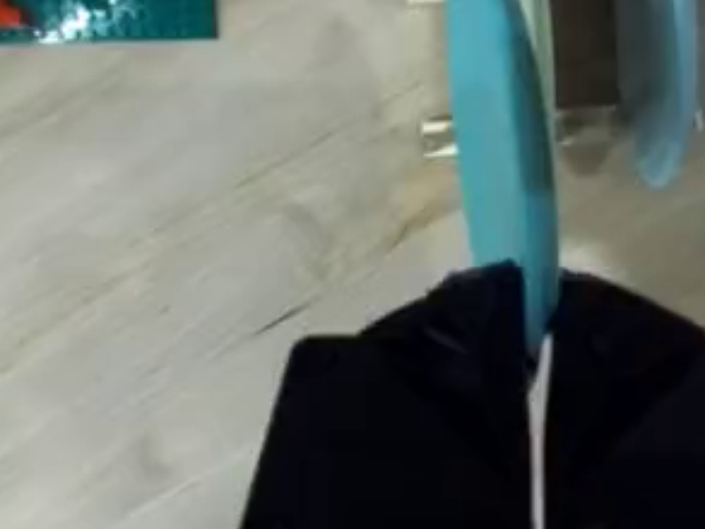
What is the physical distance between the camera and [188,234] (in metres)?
0.456

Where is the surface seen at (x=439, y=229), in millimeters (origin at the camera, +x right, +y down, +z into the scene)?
(41, -17, 422)

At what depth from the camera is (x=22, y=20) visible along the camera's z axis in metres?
0.450

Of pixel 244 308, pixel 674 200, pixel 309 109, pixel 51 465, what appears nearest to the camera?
pixel 674 200

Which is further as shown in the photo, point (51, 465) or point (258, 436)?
point (51, 465)

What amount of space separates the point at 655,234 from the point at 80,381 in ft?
0.981

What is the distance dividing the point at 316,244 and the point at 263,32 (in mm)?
103

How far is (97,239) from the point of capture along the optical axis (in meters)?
0.468

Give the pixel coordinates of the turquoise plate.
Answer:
(489, 109)

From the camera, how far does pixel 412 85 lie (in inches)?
16.20

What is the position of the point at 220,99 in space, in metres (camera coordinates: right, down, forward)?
(-0.061, -0.079, 0.437)

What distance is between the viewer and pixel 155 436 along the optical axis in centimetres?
48.3

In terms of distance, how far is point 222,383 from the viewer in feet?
1.533

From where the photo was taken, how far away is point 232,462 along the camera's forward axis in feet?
1.558

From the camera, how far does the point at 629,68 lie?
352 millimetres

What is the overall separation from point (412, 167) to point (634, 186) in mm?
105

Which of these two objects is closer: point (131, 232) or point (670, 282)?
point (670, 282)

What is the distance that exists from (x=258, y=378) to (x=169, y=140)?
0.125 meters
